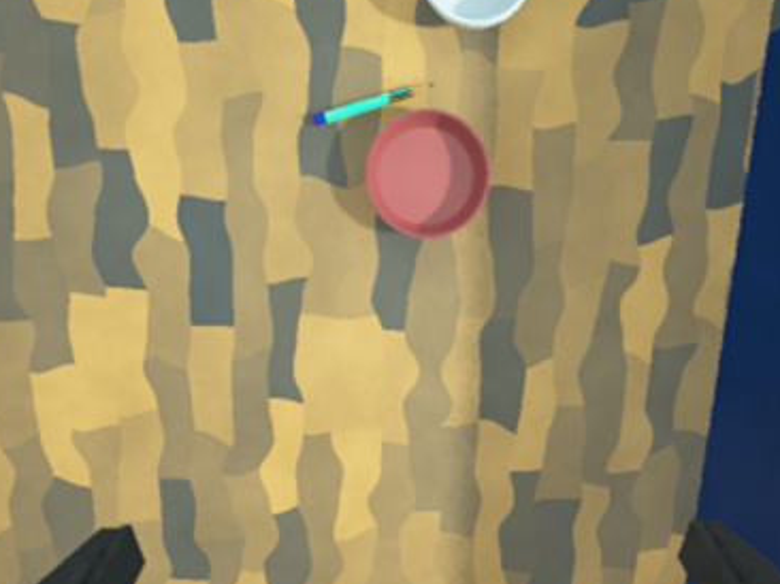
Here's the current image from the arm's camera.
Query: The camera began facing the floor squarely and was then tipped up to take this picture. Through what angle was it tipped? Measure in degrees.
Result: 9°
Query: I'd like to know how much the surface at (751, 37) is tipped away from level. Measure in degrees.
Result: 0°
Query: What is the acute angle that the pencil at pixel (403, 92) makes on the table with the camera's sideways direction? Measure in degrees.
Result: 17°
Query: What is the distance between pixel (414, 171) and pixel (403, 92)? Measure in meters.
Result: 0.057 m
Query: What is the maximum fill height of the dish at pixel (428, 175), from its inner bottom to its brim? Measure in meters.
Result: 0.019 m
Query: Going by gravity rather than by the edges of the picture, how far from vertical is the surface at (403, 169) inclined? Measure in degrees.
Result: 90°
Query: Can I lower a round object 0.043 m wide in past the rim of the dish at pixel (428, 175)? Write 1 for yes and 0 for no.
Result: 1
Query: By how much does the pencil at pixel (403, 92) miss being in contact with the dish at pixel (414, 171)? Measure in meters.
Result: 0.016 m
